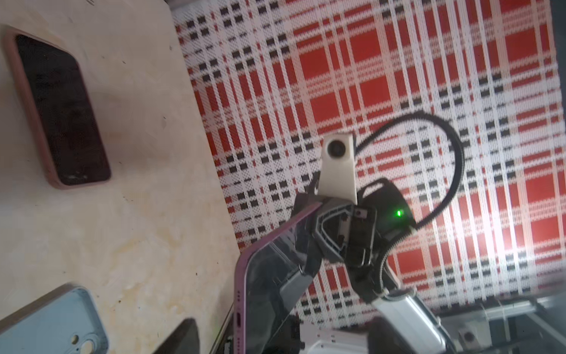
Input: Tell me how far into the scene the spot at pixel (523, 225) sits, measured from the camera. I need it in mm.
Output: 711
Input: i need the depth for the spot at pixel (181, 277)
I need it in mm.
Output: 424
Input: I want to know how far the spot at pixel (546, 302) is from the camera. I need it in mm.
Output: 709
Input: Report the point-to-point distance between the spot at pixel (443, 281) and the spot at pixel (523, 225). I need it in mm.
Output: 261
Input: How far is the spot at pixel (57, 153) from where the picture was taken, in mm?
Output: 260
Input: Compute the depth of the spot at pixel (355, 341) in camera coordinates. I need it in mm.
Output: 473
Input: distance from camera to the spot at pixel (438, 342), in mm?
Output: 417
